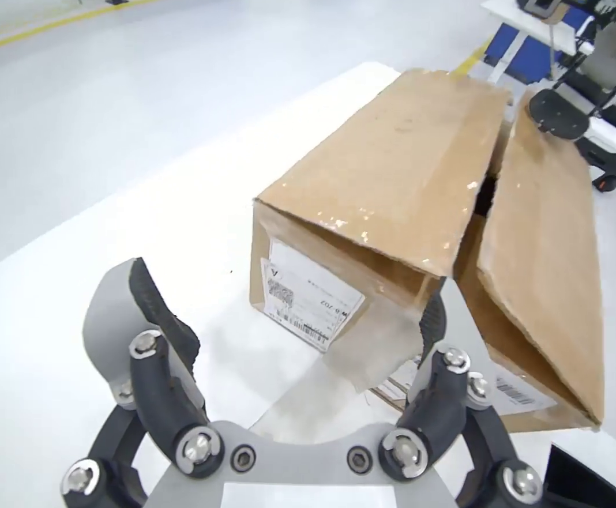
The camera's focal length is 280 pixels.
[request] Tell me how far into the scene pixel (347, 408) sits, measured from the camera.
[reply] about 0.3 metres
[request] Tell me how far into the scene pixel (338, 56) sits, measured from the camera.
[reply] about 2.2 metres
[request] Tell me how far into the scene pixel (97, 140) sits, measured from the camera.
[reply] about 1.3 metres
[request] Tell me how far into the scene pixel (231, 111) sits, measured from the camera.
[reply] about 1.6 metres
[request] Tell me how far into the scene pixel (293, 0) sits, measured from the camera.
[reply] about 2.7 metres
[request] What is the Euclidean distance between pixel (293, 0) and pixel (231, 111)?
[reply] about 2.1 metres
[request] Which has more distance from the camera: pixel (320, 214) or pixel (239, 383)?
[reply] pixel (239, 383)
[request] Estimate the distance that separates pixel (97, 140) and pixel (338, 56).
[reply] about 1.9 metres
